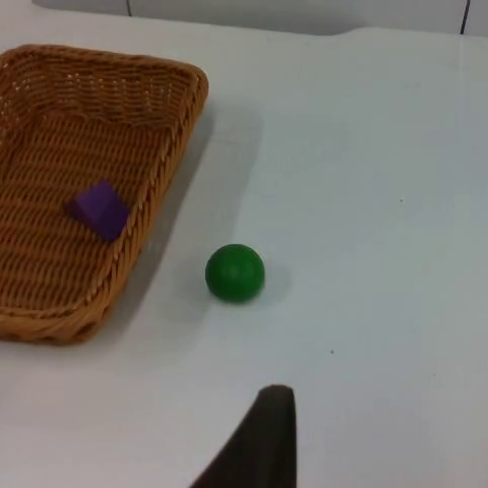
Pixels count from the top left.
To get to the basket near (87, 117), what vertical direction in the photo does the green ball need to move in? Answer: up
When the basket near (87, 117) is moved to the purple block near (97, 207), is the motion up or down in the image? Answer: down
The purple block near (97, 207) is the target. Which way does the green ball have to move in the image to reach it, right or left? Answer: left
